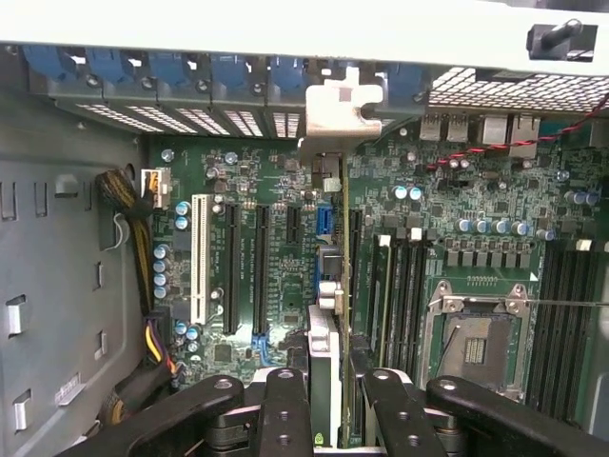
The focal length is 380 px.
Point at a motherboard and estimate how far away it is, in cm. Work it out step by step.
Location: (455, 275)
Edge pixels: (155, 256), (596, 274)
Span in the image = √((596 - 155)² + (274 - 256)²) = 441 px
Real span ≈ 31.1 cm
Depth = focal length · real span / span in the image = 380 · 31.1 / 441 = 26.8 cm
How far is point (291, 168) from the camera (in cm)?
25.1
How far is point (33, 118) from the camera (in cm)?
14.3
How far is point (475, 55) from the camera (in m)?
0.10
